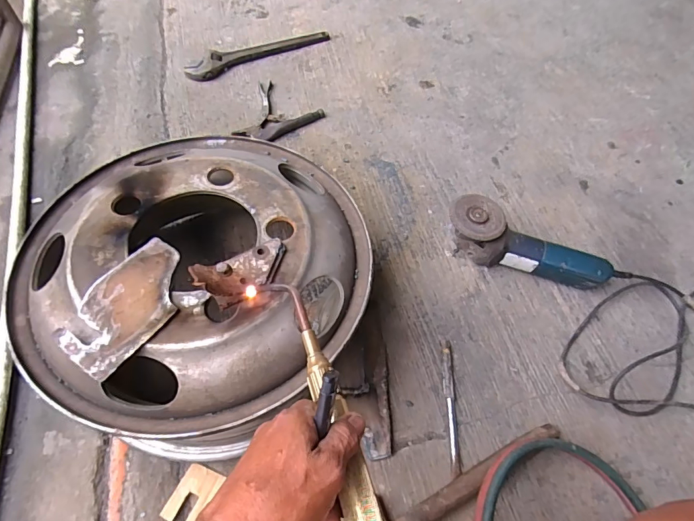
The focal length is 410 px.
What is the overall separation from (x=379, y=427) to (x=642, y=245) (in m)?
0.63

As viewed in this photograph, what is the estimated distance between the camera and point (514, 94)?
1.03 meters

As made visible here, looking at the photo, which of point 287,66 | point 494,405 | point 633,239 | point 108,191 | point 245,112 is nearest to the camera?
point 108,191

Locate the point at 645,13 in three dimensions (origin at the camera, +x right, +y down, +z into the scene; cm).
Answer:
(93.8, -77.6, 128.3)

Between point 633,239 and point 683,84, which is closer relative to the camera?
point 633,239

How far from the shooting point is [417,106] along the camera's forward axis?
98.4 cm

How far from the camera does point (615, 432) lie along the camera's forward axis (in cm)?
61.0

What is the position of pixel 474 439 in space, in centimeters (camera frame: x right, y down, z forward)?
(18.6, 26.1, 59.5)

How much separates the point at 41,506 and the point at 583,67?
1440 mm

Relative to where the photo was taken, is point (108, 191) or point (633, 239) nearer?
point (108, 191)

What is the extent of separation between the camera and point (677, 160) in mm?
925

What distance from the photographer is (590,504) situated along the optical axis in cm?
55.7

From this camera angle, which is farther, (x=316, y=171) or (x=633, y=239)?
(x=633, y=239)

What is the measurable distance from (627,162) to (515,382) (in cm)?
61.4

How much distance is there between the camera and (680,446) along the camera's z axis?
607 mm

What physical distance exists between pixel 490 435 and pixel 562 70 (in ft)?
3.21

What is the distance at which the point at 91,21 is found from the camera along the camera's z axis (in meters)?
1.11

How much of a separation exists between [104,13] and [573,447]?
1.47 meters

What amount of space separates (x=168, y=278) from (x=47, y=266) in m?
0.17

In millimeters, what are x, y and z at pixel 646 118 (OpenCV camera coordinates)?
(734, -348, 1002)

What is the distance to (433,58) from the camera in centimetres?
109.7

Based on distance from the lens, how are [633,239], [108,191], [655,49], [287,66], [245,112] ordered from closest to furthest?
[108,191]
[633,239]
[245,112]
[287,66]
[655,49]

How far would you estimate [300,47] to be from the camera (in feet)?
3.55
